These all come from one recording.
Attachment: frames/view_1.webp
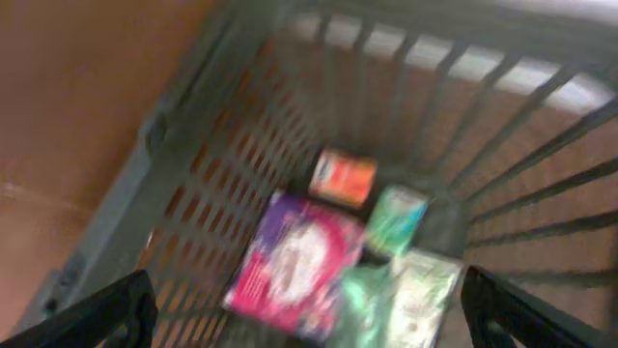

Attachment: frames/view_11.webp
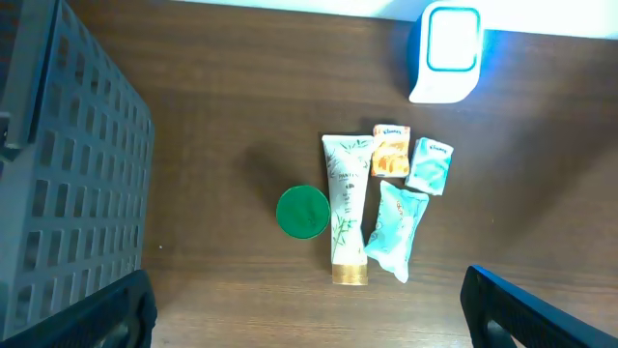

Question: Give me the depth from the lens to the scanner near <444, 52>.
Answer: 43.7 centimetres.

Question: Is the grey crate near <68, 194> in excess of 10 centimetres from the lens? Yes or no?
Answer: Yes.

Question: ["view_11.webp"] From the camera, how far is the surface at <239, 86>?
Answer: 48.7 centimetres from the camera.

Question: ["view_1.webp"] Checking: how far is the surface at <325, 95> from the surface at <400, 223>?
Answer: I'd say 17.6 centimetres.

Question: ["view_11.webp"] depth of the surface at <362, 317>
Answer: It's 44.8 centimetres away.

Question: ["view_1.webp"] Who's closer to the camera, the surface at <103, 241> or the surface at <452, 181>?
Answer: The surface at <103, 241> sits closer.

